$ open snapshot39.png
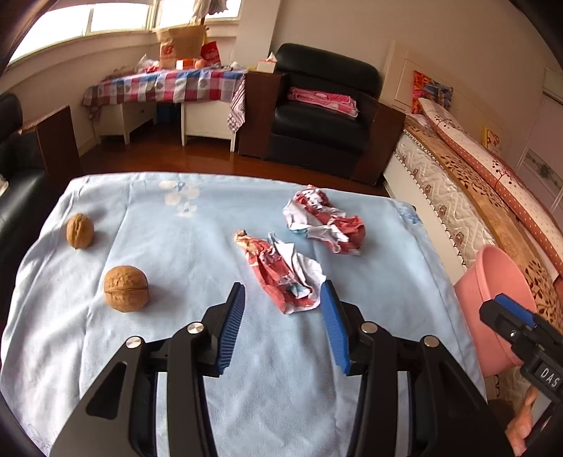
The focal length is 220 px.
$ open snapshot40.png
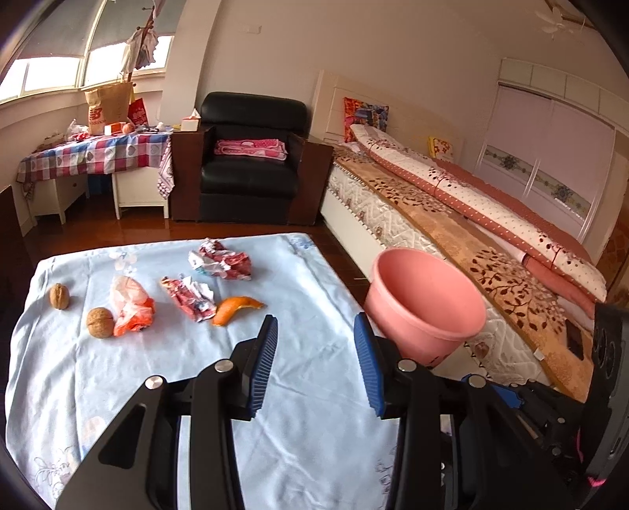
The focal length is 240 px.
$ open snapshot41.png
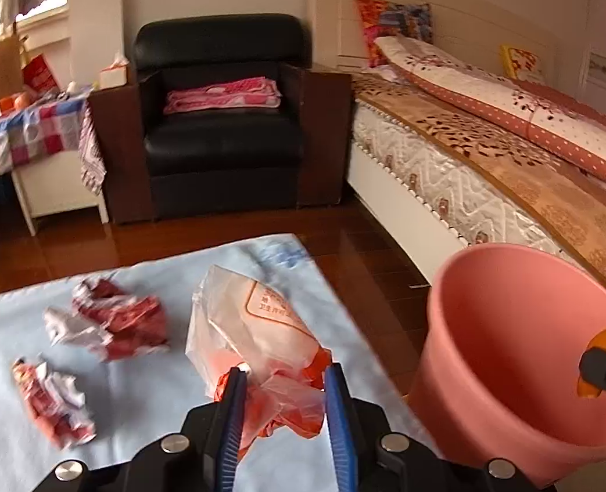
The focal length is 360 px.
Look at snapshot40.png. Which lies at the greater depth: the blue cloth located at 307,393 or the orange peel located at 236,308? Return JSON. {"estimate": "orange peel"}
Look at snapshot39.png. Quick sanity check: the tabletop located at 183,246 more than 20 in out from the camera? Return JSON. {"estimate": false}
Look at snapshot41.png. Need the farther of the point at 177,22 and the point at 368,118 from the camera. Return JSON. {"estimate": "point at 177,22"}
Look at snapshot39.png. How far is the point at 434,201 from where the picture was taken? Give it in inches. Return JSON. {"estimate_in": 30.2}
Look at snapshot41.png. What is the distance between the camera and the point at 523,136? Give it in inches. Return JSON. {"estimate_in": 31.3}
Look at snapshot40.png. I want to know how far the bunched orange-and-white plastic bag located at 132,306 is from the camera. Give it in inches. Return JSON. {"estimate_in": 8.0}
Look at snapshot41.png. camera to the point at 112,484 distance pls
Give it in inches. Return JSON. {"estimate_in": 2.3}
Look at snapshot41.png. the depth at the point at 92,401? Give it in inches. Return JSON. {"estimate_in": 7.5}
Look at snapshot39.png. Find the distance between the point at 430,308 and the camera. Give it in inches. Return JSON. {"estimate_in": 7.2}
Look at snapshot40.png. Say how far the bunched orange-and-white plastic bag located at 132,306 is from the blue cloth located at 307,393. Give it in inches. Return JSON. {"estimate_in": 8.2}
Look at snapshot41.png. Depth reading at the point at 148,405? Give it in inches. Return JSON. {"estimate_in": 7.7}
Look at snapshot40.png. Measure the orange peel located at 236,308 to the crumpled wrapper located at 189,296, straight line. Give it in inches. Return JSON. {"estimate_in": 2.4}
